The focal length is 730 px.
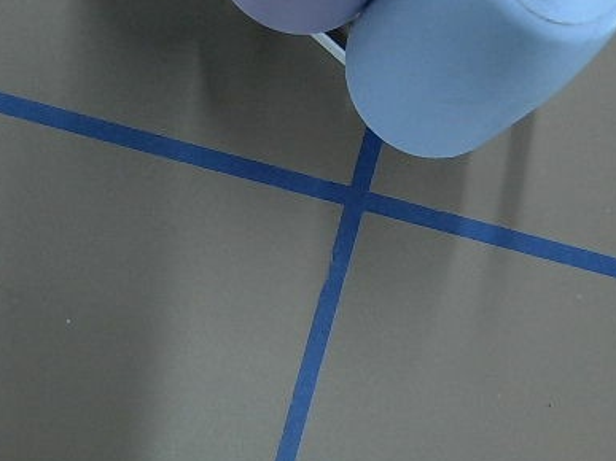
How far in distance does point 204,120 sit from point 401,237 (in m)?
0.116

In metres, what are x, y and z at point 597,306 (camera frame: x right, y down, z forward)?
(0.149, 0.039, 0.387)

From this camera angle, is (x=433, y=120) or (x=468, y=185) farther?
(x=468, y=185)

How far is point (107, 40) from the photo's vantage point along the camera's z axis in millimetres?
362

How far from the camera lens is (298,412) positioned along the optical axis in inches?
14.67

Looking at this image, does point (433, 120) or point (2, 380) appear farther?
point (2, 380)

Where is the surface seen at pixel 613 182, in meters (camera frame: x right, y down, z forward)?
(0.157, -0.025, 0.388)

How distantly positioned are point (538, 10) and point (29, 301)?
26.8 centimetres

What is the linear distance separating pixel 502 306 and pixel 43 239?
23.5 centimetres

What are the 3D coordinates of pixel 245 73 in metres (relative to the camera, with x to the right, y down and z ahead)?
(-0.031, -0.078, 0.369)

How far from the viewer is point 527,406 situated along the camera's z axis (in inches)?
15.11

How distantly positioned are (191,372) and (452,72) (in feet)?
0.667

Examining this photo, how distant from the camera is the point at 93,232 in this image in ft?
1.188

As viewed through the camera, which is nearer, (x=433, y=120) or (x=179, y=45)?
(x=433, y=120)

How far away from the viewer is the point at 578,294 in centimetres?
38.6

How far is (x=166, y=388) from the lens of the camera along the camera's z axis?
366 millimetres

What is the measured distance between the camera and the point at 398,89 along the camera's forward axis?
0.274 meters

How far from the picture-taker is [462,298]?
380mm

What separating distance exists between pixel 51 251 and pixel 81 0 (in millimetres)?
125

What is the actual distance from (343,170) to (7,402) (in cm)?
20.5

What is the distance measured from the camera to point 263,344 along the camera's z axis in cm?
37.1
